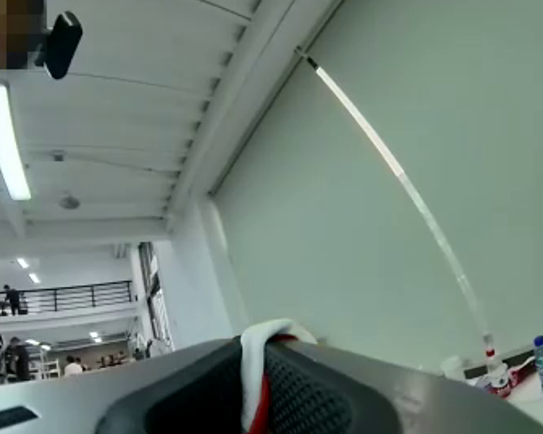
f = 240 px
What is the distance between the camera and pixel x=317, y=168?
1.58 metres

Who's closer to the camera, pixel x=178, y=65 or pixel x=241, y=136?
Pixel x=178, y=65

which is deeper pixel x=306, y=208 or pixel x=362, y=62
Pixel x=306, y=208

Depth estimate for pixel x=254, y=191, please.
2.14 metres

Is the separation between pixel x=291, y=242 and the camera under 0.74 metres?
No

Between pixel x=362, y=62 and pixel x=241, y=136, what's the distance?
1.29 metres

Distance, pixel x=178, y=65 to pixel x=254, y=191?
1.25 metres

